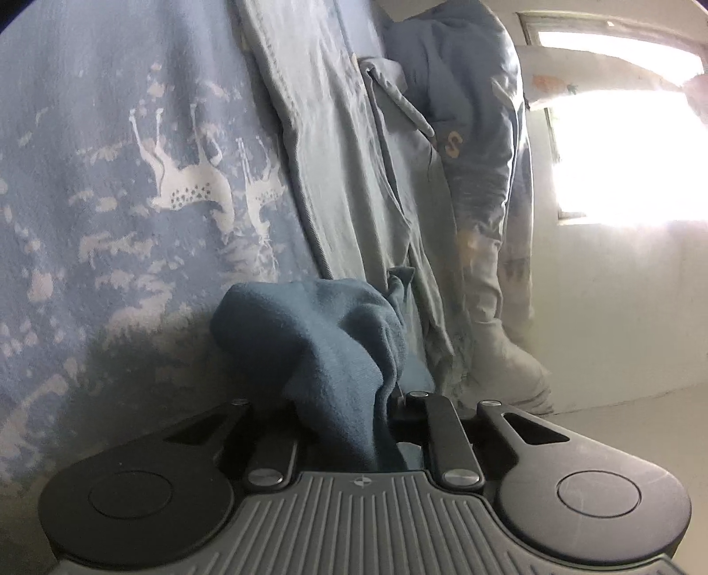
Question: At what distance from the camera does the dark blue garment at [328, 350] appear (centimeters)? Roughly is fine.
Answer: 10 cm

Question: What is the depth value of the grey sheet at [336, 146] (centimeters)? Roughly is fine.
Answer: 27 cm

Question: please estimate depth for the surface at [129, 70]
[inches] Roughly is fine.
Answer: 3 in

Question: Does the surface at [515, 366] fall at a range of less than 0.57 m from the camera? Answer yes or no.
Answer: no

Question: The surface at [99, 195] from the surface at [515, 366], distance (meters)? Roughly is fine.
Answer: 1.06 m

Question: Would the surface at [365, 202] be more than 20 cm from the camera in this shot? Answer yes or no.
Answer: yes

